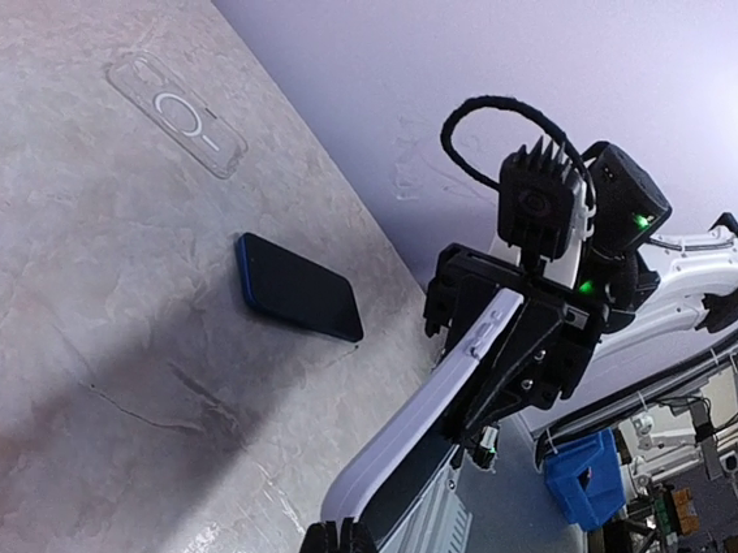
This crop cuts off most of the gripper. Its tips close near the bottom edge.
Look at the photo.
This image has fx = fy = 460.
Q1. left shift needed to align gripper with the phone? True or false?
A1. true

Q2. If the end effector travels 70cm straight along where it's pointed, does it stop short of the phone? True or false?
A2. false

